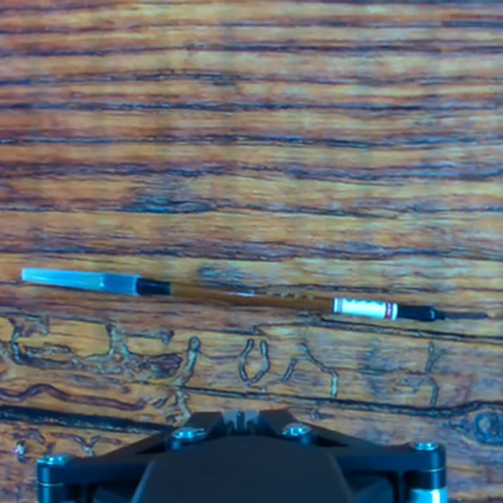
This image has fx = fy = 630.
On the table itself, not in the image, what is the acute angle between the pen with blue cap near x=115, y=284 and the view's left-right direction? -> 6 degrees.
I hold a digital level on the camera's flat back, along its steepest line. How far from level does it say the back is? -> 5 degrees.
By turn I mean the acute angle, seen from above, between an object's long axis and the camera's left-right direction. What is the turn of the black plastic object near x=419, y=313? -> 0 degrees.
